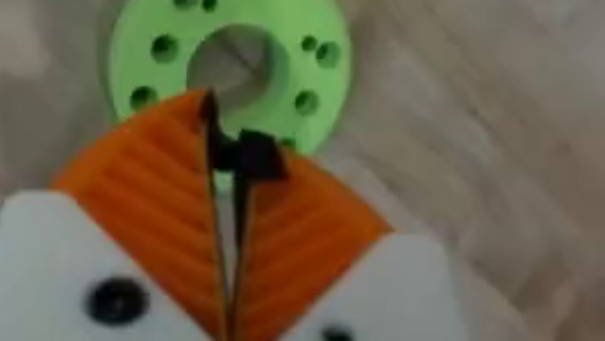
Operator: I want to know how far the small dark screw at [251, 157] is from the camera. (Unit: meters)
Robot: Somewhere near 0.19 m.
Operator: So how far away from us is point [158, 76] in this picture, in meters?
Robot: Depth: 0.28 m.
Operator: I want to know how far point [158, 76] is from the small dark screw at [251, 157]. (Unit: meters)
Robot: About 0.10 m, straight-line.
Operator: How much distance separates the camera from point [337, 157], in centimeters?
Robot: Maybe 34 cm.
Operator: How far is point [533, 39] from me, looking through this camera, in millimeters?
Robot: 351 mm from the camera.
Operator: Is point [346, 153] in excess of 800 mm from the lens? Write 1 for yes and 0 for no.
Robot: 0
